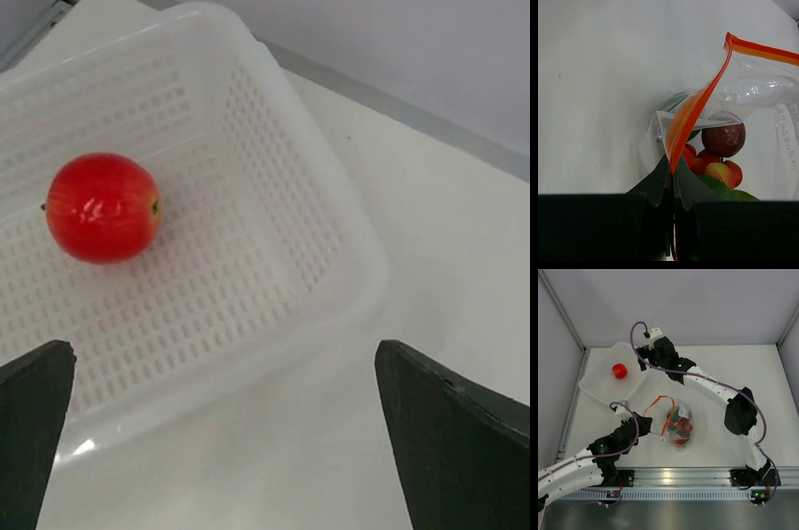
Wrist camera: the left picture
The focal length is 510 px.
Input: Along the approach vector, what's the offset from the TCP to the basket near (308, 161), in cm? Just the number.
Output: 17.9
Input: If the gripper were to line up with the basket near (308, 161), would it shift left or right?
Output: right
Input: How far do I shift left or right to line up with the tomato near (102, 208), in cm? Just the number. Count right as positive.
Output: -8.5
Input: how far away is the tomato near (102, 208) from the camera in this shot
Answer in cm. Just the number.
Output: 34.0
